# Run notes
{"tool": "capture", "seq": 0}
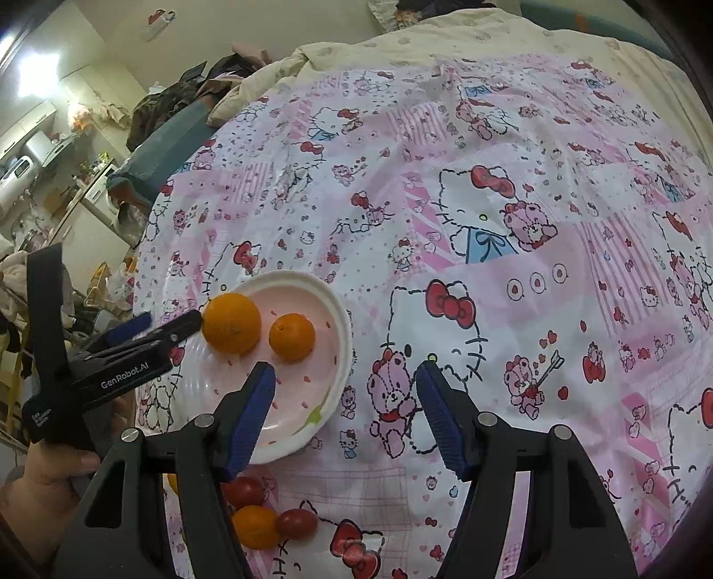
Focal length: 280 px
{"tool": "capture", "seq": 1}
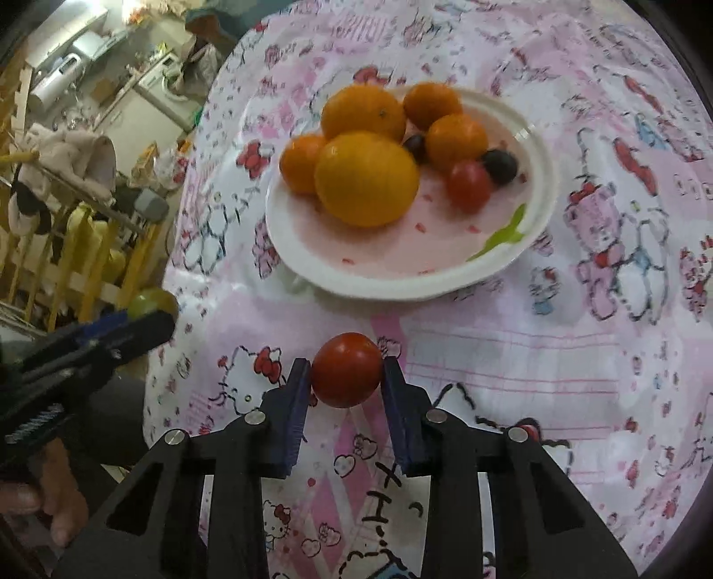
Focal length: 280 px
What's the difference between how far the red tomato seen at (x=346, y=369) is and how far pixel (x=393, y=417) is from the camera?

2.6 centimetres

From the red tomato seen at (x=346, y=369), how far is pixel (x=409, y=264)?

7.1 centimetres

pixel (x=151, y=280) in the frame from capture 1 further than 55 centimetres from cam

yes

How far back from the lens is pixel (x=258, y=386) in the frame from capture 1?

16.4 centimetres

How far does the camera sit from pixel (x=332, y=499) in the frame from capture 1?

11.6 centimetres

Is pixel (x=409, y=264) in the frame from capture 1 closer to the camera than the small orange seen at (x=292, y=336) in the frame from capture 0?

yes

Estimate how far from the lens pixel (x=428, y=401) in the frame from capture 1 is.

8.8 centimetres

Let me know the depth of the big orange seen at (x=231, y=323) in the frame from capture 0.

24.8 centimetres

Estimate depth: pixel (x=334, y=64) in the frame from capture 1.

25.3 centimetres

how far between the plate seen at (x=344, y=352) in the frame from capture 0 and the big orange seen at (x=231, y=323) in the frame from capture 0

11.4 centimetres

